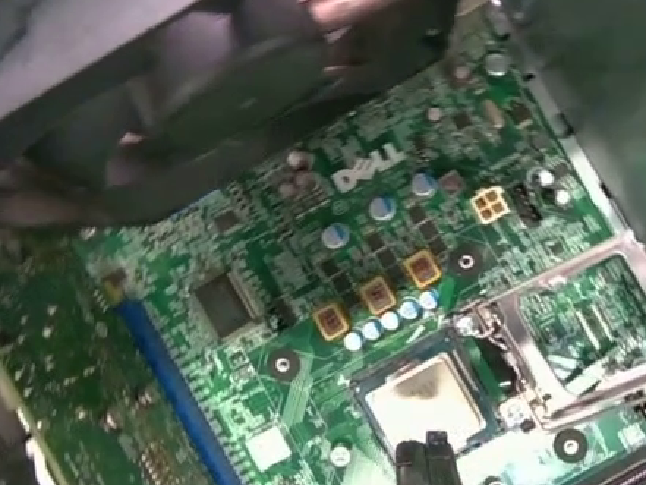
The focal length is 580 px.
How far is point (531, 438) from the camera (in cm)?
20.6
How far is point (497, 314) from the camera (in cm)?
20.2
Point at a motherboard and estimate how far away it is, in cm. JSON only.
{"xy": [418, 273], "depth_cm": 20.1}
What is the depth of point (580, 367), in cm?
20.5
